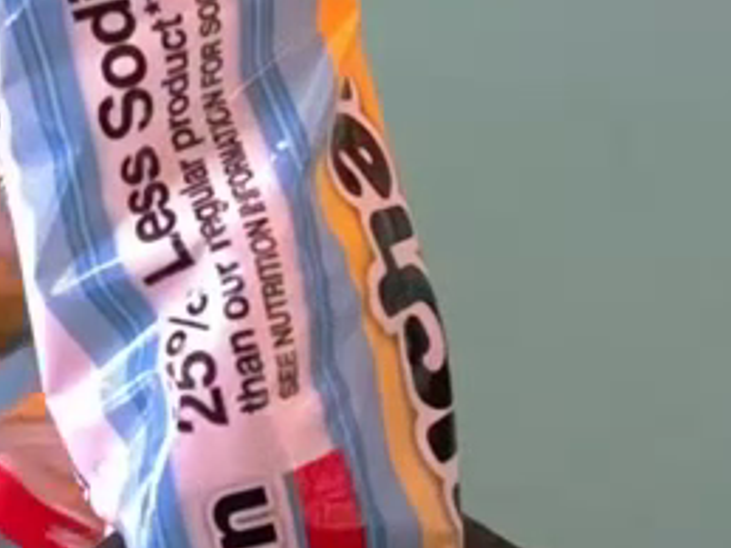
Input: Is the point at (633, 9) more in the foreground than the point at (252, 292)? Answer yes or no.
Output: No.
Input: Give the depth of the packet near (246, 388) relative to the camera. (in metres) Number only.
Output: 0.063
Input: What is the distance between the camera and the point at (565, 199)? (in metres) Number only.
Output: 0.326
